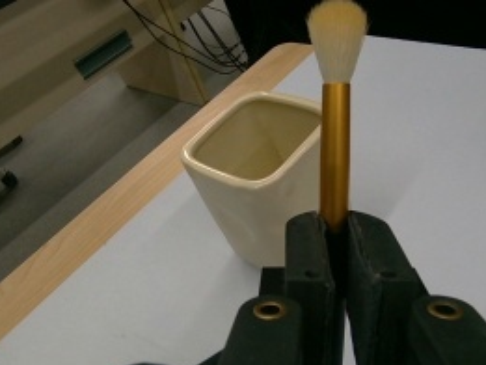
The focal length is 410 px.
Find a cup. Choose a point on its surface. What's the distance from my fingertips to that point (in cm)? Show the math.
Where the fingertips would meet: at (327, 250), depth ≈ 11.4 cm
Cup: at (252, 153), depth ≈ 30.7 cm
Forward = object depth − fingertip depth = 30.7 − 11.4 = 19.3 cm
Right of the fingertips ≈ -4.1 cm
Down from the fingertips ≈ -6.0 cm
Distance = √(forward² + right² + down²) = √(19.3² + (-4.1)² + (-6.0)²) = 20.6 cm
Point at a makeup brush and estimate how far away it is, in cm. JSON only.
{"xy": [332, 41], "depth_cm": 9.6}
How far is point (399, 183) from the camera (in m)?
0.344
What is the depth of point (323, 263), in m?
0.084
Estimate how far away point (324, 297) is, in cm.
7.8
